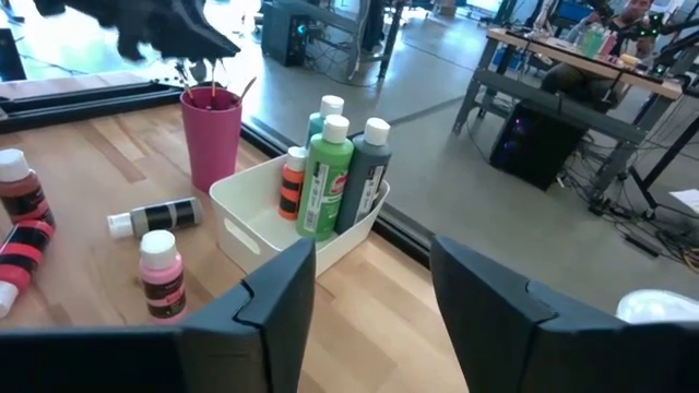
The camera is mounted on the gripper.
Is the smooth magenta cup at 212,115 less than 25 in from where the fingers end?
Yes.
